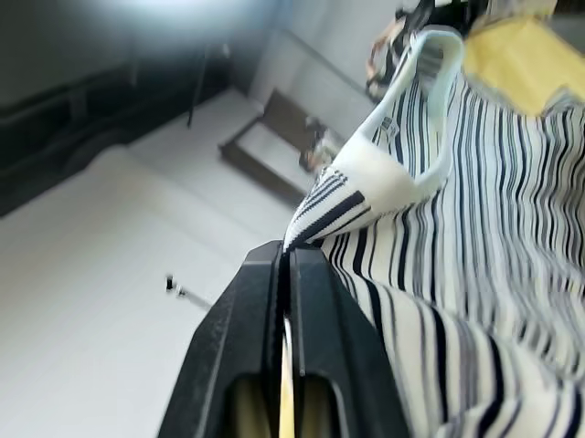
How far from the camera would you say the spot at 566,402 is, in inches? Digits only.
4.1
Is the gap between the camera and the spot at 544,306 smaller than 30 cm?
yes
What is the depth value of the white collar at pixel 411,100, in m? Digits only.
0.138
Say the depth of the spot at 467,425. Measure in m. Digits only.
0.092
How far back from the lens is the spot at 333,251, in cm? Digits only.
10.1
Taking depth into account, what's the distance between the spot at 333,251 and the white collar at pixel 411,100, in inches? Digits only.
3.7
